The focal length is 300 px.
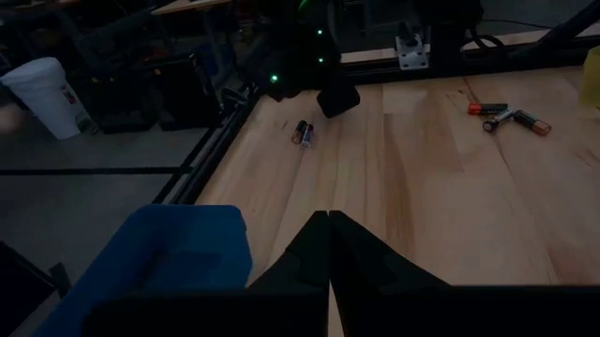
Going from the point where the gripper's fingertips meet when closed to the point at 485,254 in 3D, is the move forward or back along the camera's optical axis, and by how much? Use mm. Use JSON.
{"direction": "forward", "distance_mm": 164}

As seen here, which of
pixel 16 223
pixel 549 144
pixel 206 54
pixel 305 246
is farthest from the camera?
pixel 206 54

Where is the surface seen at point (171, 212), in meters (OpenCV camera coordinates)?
(-0.132, 0.041, 0.305)

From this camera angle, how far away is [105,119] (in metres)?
2.61

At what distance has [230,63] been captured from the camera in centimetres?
330.5

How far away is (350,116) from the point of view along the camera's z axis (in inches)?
19.80

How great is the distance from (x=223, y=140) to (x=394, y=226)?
30.6 centimetres

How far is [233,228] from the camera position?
0.29 metres

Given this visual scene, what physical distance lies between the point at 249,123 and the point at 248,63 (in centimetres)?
18.1

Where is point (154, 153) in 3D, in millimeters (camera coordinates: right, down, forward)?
(-1093, -130, 2237)

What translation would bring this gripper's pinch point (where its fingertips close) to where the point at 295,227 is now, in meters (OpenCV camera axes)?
(-0.017, 0.044, 0.231)

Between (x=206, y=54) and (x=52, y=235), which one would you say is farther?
(x=206, y=54)

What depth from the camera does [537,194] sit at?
313 millimetres

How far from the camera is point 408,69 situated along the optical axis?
1.820 feet

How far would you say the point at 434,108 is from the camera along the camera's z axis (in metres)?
0.48

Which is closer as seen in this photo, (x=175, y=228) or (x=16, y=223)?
(x=175, y=228)

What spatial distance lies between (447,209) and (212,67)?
316.6 cm

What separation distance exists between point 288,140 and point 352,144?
103 millimetres

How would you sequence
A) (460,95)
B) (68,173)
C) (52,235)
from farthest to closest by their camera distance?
(68,173), (52,235), (460,95)

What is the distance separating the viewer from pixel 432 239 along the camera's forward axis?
0.30m

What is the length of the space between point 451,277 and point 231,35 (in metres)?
3.69

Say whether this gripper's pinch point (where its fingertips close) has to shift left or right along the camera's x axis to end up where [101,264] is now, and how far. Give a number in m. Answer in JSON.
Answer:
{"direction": "left", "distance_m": 0.193}

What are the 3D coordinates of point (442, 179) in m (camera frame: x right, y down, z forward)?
(0.165, 0.009, 0.355)

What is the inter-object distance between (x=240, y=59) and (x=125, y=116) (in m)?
2.62

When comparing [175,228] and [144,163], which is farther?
[144,163]

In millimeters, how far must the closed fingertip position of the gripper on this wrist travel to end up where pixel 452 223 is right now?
245

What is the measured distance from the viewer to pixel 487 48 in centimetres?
55.3
